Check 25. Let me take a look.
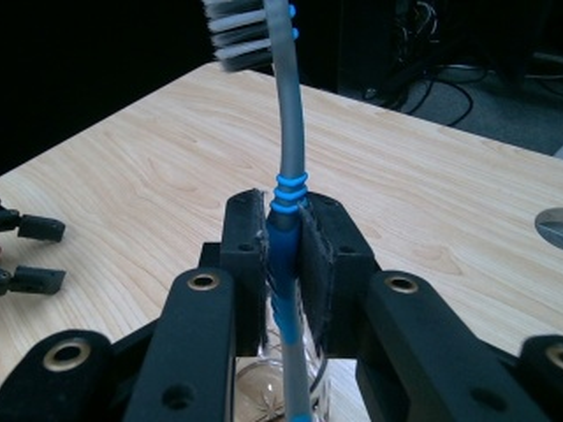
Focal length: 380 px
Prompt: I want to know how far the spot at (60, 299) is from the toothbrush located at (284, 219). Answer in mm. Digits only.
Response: 304

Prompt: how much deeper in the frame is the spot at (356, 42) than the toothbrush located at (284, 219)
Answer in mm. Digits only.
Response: 1475

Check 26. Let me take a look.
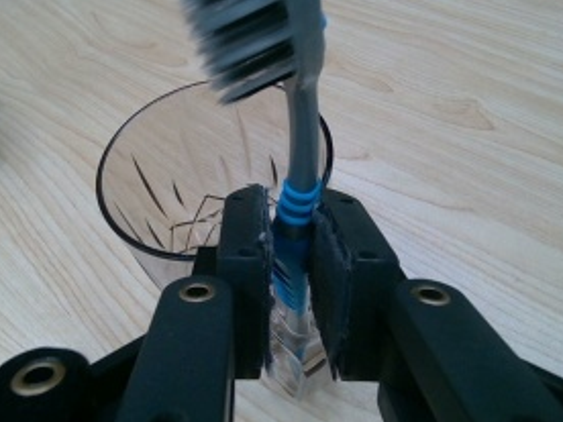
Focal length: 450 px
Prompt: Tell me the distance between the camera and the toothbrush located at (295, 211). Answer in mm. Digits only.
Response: 97

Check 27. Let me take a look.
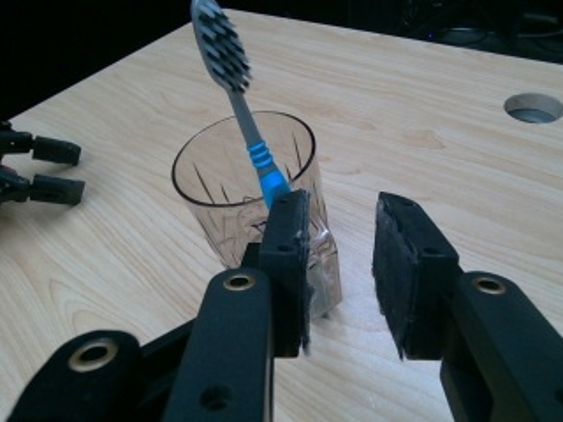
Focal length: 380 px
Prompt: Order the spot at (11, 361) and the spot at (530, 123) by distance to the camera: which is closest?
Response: spot at (11, 361)

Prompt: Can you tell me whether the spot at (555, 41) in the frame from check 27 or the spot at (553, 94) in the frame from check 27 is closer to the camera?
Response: spot at (553, 94) in the frame from check 27

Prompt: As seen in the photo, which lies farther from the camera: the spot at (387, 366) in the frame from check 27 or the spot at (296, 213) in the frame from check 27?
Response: spot at (387, 366) in the frame from check 27

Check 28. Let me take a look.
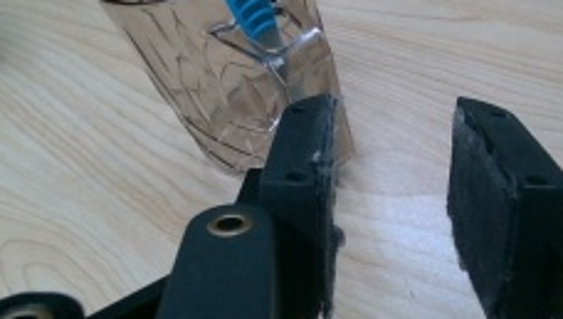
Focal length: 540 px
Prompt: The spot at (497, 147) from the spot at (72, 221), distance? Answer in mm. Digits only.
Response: 225

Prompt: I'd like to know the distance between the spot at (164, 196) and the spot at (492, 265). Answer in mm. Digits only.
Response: 196

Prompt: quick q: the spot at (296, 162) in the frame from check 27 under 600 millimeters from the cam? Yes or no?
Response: Yes.

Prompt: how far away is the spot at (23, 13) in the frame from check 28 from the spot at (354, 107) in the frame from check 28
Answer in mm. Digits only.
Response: 276

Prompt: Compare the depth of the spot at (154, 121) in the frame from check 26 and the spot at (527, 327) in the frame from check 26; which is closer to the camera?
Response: spot at (154, 121) in the frame from check 26

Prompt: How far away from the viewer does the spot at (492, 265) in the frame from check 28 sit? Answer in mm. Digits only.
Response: 79

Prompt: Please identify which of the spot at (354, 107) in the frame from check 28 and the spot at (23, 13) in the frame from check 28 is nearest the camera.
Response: spot at (354, 107) in the frame from check 28

